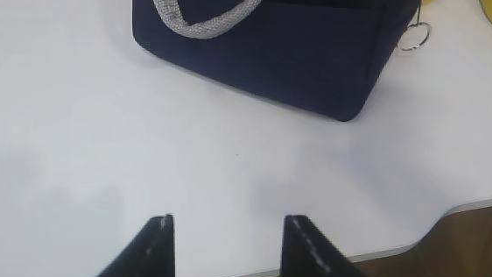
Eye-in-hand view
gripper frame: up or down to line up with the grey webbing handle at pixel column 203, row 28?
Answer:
up
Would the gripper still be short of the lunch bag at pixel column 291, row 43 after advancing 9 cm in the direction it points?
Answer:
Yes.
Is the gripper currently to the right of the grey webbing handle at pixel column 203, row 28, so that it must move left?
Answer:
Yes.
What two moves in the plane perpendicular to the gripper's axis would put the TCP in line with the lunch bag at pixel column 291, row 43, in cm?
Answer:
right: 4.7, up: 2.5
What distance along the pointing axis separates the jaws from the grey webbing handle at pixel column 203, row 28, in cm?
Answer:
18.8
